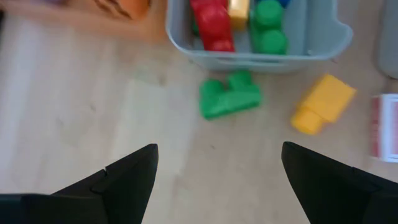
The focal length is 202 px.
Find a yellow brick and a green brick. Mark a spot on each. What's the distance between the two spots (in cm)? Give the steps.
Yellow brick: pixel (323, 103), depth ≈ 18.9 cm
Green brick: pixel (229, 98), depth ≈ 20.2 cm
Difference in the image plane ≈ 8.7 cm
Depth difference = 20.2 - 18.9 = 1.3 cm
Distance = √(difference in the image plane² + depth difference²) = √(8.7² + 1.3²) = 8.8 cm
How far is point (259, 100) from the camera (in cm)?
19.8
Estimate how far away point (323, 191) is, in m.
0.075
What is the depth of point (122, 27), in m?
0.201
